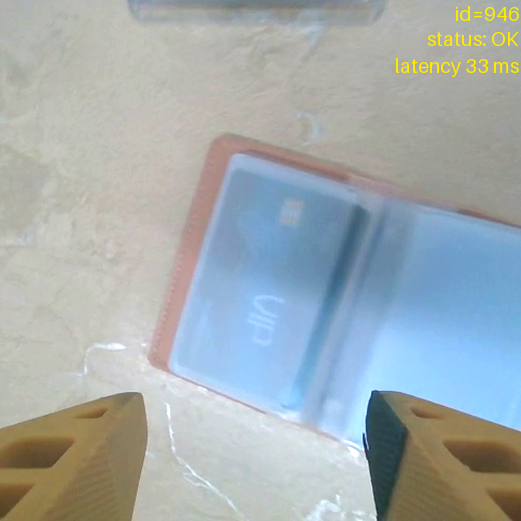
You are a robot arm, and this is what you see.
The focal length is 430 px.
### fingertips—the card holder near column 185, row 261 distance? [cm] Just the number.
10.4

